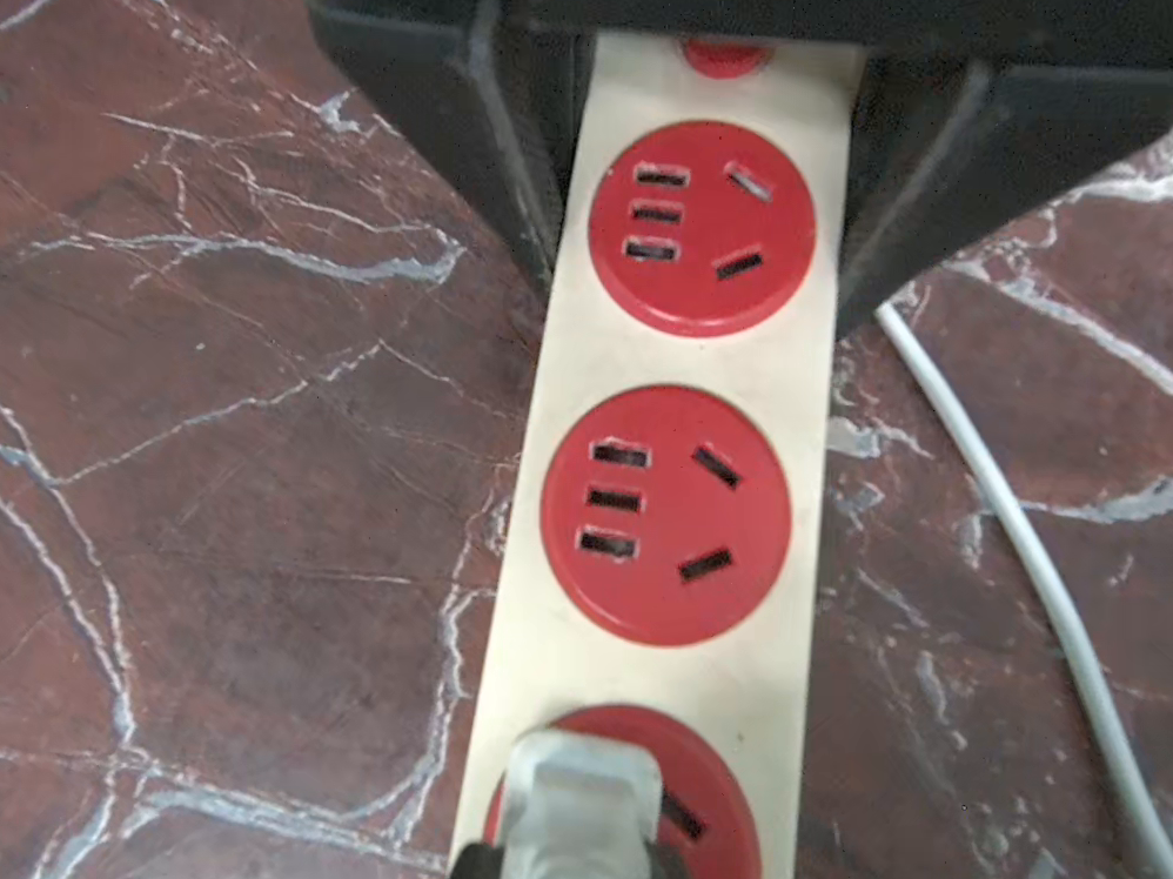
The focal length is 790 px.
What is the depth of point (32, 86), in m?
0.183
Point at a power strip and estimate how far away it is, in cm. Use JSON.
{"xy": [565, 665], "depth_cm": 11.0}
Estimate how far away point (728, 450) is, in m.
0.115
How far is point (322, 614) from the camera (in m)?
0.147
